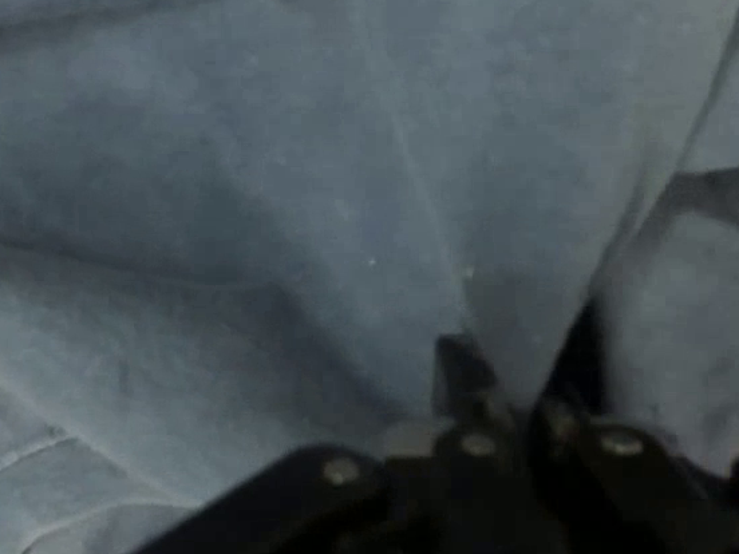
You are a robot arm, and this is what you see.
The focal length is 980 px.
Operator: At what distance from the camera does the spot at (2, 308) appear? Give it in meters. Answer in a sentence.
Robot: The range from the camera to the spot at (2, 308) is 0.179 meters.
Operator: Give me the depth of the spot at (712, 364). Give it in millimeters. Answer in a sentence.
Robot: In camera coordinates, the spot at (712, 364) has a depth of 172 millimeters.
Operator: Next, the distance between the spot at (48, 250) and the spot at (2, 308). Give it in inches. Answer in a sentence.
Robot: The vector from the spot at (48, 250) to the spot at (2, 308) has a length of 1.2 inches.
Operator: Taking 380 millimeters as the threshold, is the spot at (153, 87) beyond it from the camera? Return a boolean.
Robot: false
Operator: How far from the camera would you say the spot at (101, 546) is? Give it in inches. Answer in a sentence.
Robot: The distance from the camera to the spot at (101, 546) is 9.6 inches.
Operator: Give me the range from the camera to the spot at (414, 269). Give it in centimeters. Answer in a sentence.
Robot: Looking through the camera, the spot at (414, 269) is about 18.3 centimeters away.
